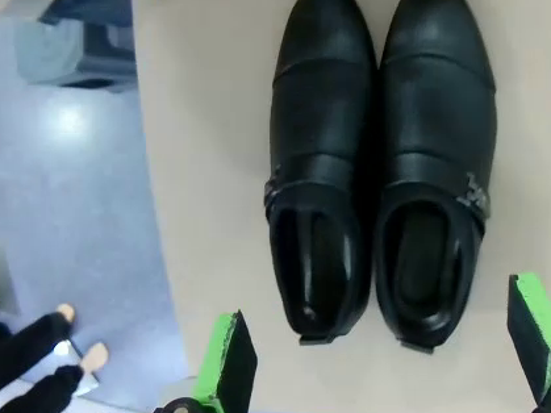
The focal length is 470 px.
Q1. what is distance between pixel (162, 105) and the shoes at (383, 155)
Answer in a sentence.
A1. Pixel (162, 105) and the shoes at (383, 155) are 221 mm apart.

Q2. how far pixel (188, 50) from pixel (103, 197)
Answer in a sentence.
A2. As the crow flies, pixel (188, 50) to pixel (103, 197) is 1300 mm.

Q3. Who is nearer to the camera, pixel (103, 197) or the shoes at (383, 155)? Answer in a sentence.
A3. Looking at pixel (103, 197) and the shoes at (383, 155), the camera sits closer to the shoes at (383, 155).

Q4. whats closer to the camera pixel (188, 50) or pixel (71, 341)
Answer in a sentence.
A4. Pixel (188, 50) and pixel (71, 341) differ in depth, and the closer of them is pixel (188, 50).

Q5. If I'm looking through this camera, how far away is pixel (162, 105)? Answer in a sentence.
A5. The distance between the lens and pixel (162, 105) is 432 mm.

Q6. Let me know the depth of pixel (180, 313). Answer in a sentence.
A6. The camera is separated from pixel (180, 313) by 480 mm.

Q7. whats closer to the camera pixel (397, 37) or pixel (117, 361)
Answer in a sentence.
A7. Looking at pixel (397, 37) and pixel (117, 361), the camera sits closer to pixel (397, 37).

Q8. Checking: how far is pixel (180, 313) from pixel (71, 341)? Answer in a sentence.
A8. The segment joining pixel (180, 313) and pixel (71, 341) has a length of 1625 mm.

